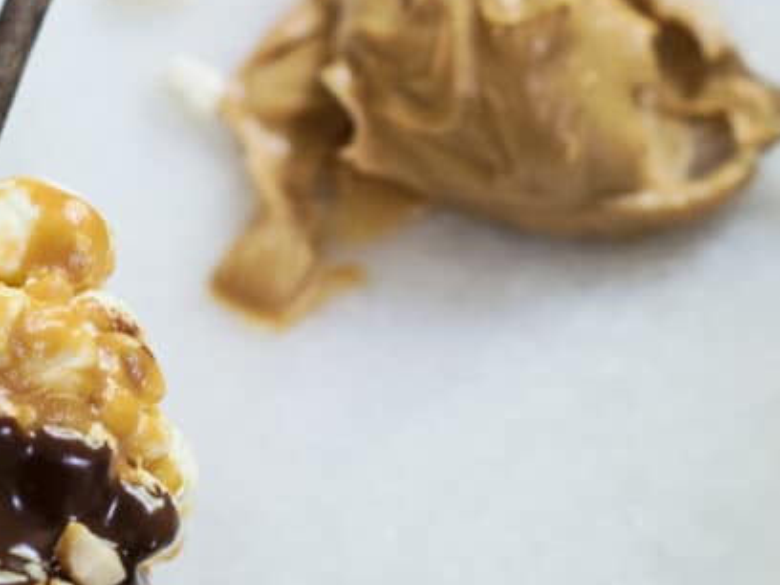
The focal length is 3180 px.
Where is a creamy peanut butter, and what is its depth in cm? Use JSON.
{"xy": [482, 86], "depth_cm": 41.1}
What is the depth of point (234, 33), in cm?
43.9
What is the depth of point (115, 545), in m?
0.34
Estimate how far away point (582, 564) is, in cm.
39.6
